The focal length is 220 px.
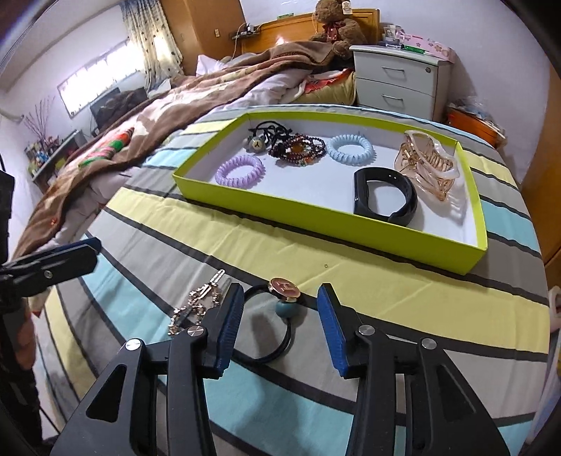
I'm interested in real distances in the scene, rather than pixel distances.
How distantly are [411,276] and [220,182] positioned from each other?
0.640 feet

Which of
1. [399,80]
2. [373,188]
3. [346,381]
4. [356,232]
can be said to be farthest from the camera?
[399,80]

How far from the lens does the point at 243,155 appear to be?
0.762ft

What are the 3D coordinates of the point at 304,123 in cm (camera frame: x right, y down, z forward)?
(3.2, -14.1, 24.5)

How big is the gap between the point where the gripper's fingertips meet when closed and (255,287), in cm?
2.3

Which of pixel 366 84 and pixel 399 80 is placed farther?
pixel 366 84

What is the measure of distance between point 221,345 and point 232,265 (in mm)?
89

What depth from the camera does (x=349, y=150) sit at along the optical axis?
218 millimetres

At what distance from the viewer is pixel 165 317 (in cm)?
14.0

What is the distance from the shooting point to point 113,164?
460 mm

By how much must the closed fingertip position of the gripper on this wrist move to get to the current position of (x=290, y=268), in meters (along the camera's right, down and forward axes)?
(0.007, -0.014, 0.019)

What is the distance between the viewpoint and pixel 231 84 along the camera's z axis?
2.709 feet

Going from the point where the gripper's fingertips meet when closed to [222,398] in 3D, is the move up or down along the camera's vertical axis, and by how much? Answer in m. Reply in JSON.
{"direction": "down", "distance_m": 0.062}

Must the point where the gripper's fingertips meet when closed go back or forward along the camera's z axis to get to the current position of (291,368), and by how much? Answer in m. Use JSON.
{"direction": "back", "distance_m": 0.022}

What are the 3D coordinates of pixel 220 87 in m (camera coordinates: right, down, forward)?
(-0.302, -0.756, 0.888)

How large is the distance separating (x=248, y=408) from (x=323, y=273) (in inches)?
3.94

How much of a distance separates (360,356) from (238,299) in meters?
0.067

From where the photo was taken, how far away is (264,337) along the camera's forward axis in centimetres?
12.2

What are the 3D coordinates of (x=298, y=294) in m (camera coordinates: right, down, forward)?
(0.012, 0.035, 0.126)

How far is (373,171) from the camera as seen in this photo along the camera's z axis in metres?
0.170

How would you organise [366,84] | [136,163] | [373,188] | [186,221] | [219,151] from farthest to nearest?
[366,84], [136,163], [219,151], [186,221], [373,188]

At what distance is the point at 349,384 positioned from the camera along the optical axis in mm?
95

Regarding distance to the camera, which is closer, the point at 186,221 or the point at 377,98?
the point at 186,221

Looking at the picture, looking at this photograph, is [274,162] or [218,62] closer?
[274,162]

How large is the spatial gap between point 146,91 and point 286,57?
81.21 inches

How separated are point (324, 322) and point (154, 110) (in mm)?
1228

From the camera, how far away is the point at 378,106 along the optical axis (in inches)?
31.09
